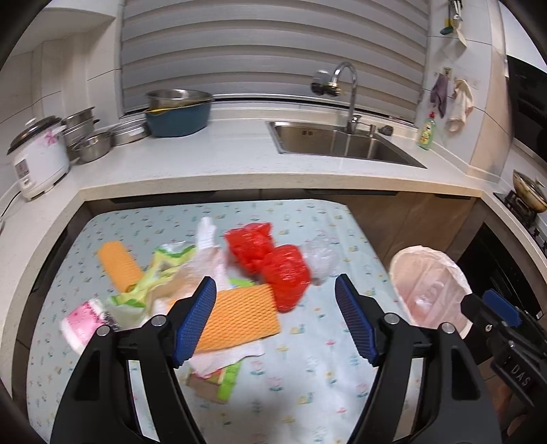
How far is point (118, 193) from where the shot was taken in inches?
16.38

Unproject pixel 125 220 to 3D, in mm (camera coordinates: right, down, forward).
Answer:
(-352, -2, 409)

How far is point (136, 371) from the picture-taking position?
0.175 m

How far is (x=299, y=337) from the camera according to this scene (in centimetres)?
24.5

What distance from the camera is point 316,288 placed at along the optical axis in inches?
12.09

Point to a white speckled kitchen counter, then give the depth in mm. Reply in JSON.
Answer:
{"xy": [222, 161], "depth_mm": 492}

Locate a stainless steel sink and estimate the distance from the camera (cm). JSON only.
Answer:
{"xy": [342, 140], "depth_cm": 90.0}

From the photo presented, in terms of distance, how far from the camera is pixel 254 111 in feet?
2.840

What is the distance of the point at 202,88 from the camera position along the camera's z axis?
798mm

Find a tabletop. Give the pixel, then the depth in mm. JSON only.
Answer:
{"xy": [308, 393], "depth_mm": 183}

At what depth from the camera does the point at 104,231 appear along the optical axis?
376mm

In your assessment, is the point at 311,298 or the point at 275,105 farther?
the point at 275,105

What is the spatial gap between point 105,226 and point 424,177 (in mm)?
921

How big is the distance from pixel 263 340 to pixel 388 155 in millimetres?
889

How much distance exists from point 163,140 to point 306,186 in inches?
21.04

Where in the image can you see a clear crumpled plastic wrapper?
[320, 260]

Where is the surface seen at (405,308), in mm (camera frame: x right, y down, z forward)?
(218, 144, 278)

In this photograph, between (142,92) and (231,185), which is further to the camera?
(142,92)

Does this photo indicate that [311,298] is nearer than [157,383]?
No

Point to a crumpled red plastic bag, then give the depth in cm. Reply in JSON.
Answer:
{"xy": [274, 263], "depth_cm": 26.4}

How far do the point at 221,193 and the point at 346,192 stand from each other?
315 millimetres

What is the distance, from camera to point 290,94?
881 mm
